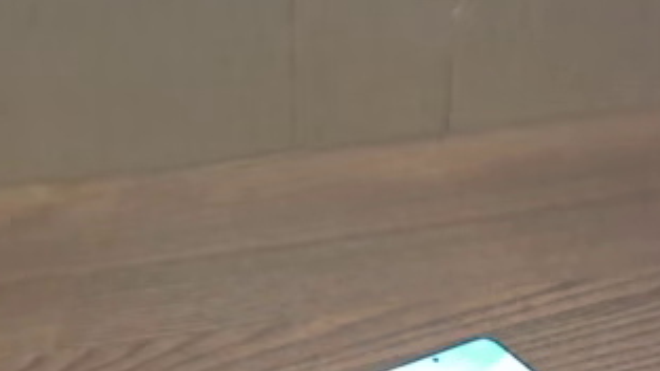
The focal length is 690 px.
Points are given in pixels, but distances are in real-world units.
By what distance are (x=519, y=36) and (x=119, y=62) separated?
1.178 ft

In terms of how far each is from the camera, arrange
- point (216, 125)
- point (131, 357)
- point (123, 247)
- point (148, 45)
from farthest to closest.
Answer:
point (216, 125)
point (148, 45)
point (123, 247)
point (131, 357)

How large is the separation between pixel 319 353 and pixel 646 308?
0.192 m

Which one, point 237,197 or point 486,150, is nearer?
point 237,197

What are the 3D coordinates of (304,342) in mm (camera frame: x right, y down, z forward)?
(-15, 90, 388)

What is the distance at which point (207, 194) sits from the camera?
1.842ft

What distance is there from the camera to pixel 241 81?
1.982 feet

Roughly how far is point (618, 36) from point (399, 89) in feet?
0.698

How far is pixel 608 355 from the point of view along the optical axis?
1.260 ft

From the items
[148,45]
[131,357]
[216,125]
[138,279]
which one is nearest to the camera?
[131,357]

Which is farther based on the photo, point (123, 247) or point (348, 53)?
point (348, 53)

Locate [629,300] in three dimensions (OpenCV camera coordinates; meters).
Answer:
(0.174, 0.069, 0.432)

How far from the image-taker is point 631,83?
0.724 metres

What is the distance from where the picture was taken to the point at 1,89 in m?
0.542

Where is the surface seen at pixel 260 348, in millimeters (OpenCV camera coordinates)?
(-40, 92, 381)

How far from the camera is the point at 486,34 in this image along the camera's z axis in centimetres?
65.7

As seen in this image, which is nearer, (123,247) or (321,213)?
(123,247)

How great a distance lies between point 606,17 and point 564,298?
0.352 meters

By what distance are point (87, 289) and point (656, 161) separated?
18.48 inches

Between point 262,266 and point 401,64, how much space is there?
266mm

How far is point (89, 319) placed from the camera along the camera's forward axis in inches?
15.83

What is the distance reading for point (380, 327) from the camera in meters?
0.402

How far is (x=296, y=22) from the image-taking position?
0.599 metres
